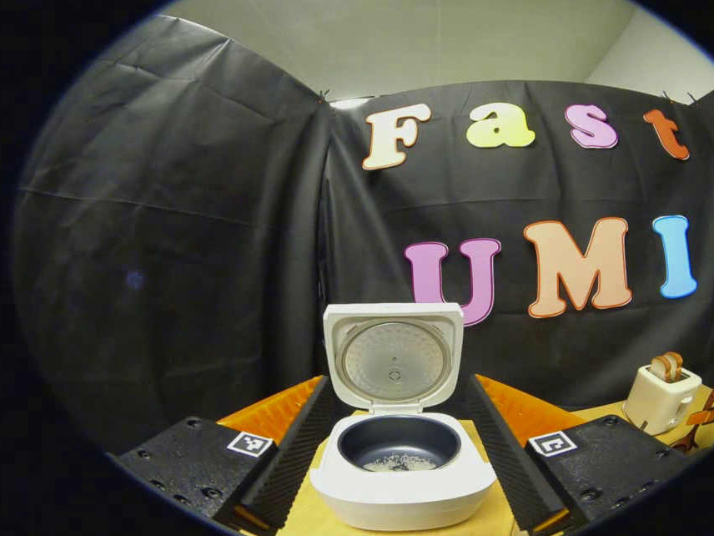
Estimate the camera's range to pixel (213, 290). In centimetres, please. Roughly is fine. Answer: 55 cm
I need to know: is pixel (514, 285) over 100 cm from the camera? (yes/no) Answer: no
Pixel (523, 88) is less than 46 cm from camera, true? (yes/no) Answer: no
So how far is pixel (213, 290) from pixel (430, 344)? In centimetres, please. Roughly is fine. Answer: 48 cm
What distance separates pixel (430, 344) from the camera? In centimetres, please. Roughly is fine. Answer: 42 cm
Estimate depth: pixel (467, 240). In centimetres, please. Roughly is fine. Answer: 72 cm
